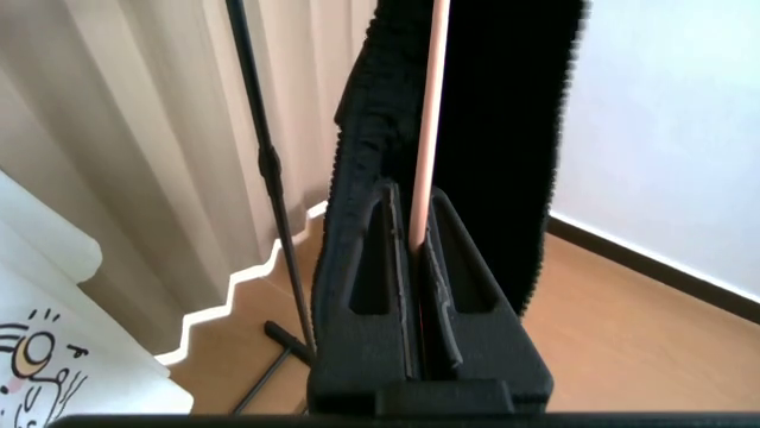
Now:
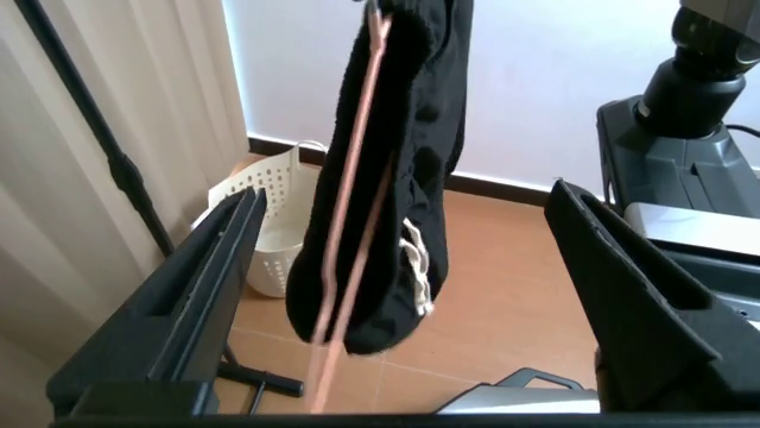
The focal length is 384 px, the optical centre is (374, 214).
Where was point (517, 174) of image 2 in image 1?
[656, 244]
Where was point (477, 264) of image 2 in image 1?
[582, 332]
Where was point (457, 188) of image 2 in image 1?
[578, 242]
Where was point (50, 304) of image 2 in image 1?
[186, 255]
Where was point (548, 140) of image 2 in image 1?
[707, 216]
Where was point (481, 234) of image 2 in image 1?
[594, 300]
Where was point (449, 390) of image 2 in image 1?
out of view
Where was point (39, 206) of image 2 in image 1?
[200, 173]
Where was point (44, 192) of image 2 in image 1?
[206, 162]
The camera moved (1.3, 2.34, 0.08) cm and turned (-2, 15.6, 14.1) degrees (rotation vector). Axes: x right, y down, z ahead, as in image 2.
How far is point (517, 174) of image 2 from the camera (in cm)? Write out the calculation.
Match in image 1: (656, 244)
Lens distortion: small
Corrected for the turn = (656, 244) rotated by (2, -15.6, -14.1) degrees = (517, 179)
Parallax in y = 179 - 174 = 5 px, too small to triangulate
Estimated depth ~ 161.6 cm
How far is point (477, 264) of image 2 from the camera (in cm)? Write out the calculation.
Match in image 1: (582, 332)
Lens distortion: small
Corrected for the turn = (582, 332) rotated by (2, -15.6, -14.1) degrees = (479, 270)
Parallax in y = 270 - 264 = 6 px, too small to triangulate
Estimated depth ~ 147.0 cm
